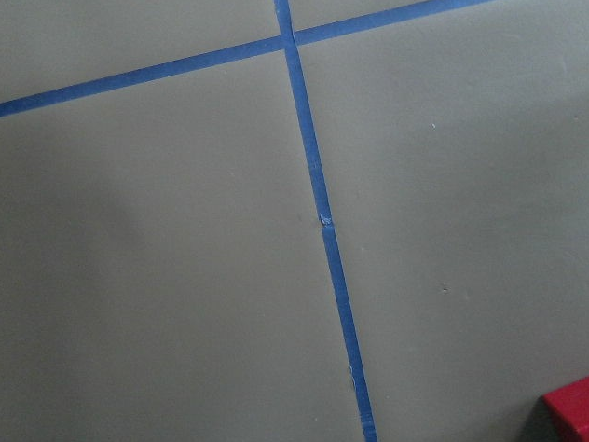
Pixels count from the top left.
The surface at (116, 148) appears at a camera distance of 326 mm.
The actual distance between the surface at (356, 220) and the surface at (318, 191) is close to 36 mm.
Looking through the camera, the surface at (451, 238) is about 323 mm away.
